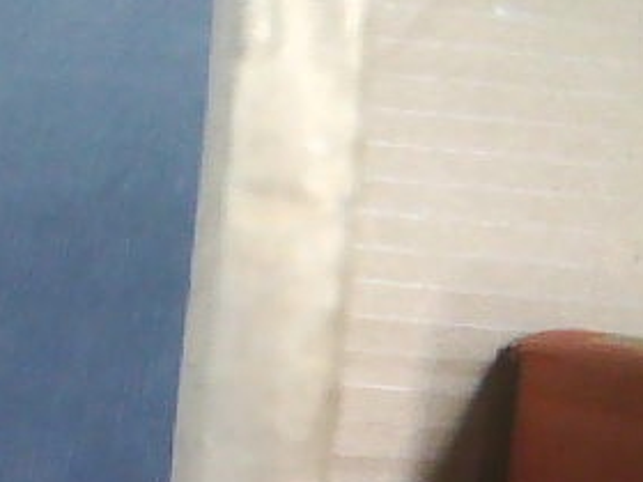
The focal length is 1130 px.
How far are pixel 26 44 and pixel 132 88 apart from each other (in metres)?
0.066

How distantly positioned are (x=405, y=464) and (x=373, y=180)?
6.5 centimetres

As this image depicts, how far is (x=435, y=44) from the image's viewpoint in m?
0.268

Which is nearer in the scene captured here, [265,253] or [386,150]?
[265,253]

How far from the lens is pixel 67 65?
617 millimetres

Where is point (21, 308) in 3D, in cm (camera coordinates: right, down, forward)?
(-13.9, 3.1, 51.6)

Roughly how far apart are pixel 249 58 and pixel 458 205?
19.1 cm

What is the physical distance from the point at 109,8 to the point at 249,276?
591 mm

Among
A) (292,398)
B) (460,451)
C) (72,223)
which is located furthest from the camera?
(72,223)

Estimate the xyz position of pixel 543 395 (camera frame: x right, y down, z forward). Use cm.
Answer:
(4.5, 3.2, 24.1)

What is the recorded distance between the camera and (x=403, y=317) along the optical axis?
10.39 inches

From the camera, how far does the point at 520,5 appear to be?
27.4 cm

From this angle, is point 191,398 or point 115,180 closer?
point 191,398

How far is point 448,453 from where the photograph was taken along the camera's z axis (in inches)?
10.22

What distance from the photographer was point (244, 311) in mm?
82

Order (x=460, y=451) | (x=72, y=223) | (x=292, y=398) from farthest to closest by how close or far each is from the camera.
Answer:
(x=72, y=223)
(x=460, y=451)
(x=292, y=398)

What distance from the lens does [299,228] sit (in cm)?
8.2

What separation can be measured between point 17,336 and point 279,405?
1.472 ft

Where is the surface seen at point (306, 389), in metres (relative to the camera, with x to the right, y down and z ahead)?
(-0.001, 0.011, 0.082)

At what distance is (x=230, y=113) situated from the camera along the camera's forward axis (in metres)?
0.082

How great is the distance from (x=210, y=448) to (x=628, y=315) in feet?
0.691

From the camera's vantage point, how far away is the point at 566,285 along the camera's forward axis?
0.893ft

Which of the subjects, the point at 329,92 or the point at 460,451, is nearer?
the point at 329,92
